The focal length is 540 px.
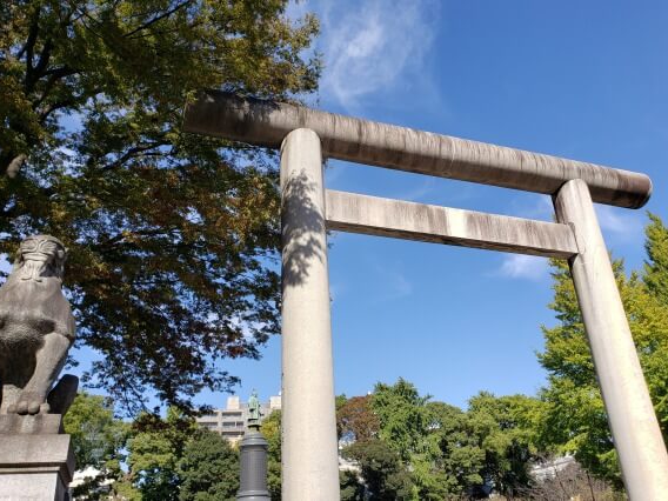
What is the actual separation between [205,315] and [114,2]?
5.34m

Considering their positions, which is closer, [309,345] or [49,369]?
[49,369]

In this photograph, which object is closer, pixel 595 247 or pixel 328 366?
pixel 328 366

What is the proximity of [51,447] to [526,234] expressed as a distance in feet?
17.8

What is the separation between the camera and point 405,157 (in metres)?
6.55

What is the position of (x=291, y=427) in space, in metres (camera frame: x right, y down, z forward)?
(-0.36, 1.50, 4.60)

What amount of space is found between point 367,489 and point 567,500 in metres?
13.4

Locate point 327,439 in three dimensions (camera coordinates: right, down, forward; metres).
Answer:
(-0.05, 1.59, 4.57)

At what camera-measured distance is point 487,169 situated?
6.88m

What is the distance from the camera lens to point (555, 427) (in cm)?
1876

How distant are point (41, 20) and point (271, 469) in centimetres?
3264

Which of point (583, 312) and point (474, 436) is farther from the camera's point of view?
point (474, 436)

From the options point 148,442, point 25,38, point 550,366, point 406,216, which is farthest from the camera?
point 148,442

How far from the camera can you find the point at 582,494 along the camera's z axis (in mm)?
27179

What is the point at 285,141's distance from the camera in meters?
6.11

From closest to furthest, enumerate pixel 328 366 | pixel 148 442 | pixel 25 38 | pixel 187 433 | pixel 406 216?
pixel 328 366 → pixel 406 216 → pixel 25 38 → pixel 187 433 → pixel 148 442

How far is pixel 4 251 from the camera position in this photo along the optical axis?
7.48 metres

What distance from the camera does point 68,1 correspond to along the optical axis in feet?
20.1

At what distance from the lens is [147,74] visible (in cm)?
667

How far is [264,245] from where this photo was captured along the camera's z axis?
9363mm

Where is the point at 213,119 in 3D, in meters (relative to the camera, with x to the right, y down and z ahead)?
(-1.29, -1.41, 5.85)

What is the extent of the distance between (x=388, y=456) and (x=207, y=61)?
33986 millimetres

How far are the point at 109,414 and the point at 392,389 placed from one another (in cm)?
2061
